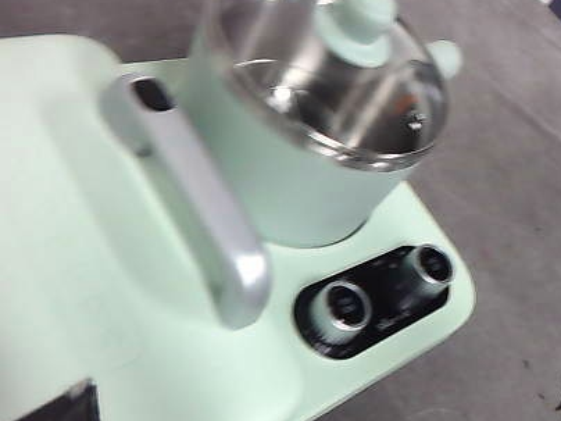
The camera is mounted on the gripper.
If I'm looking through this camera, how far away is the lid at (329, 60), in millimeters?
367 millimeters
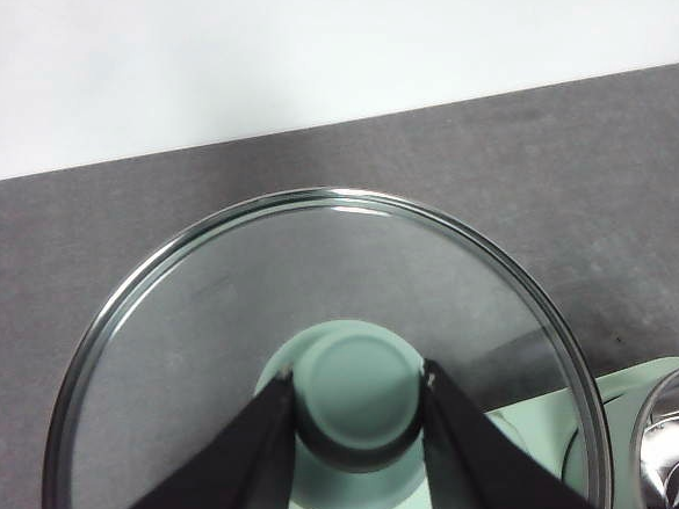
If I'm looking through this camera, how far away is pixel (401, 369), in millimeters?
114 millimeters
